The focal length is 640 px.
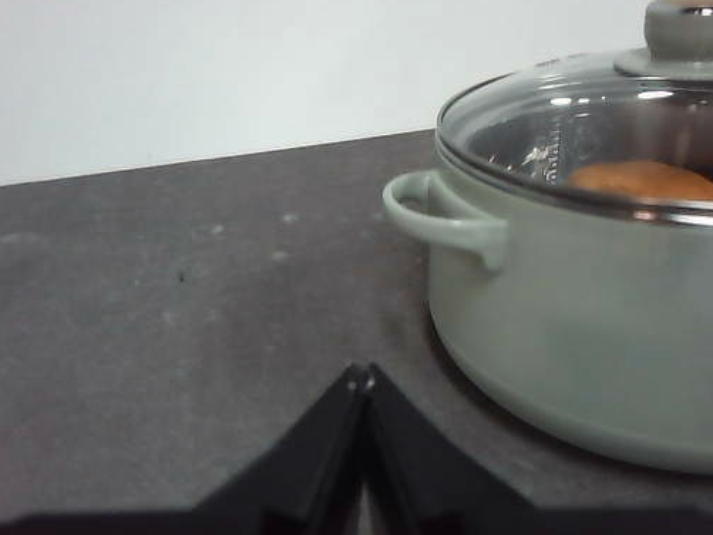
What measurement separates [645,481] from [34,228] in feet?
1.801

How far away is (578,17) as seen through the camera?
77.2 centimetres

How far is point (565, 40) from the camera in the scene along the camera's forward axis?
784mm

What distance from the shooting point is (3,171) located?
0.718 metres

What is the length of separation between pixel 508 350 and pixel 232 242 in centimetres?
31.8

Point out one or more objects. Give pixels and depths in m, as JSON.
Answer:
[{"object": "potato", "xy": [643, 178], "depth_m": 0.345}]

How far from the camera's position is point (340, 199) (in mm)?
614

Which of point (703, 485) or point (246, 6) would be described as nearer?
point (703, 485)

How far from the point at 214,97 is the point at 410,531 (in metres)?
0.708

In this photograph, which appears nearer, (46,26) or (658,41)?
(658,41)

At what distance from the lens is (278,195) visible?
637 mm

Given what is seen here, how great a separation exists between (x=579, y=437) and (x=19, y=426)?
0.297m

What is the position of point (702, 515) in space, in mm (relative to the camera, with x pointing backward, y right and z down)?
(-58, 31, 22)

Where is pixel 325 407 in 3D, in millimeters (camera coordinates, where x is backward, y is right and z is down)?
(-110, -5, 24)

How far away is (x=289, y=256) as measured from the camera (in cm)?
52.1

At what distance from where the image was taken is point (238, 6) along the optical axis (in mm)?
690

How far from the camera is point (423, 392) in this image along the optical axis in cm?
36.4

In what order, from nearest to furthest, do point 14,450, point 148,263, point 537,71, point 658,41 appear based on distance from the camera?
point 658,41
point 14,450
point 537,71
point 148,263
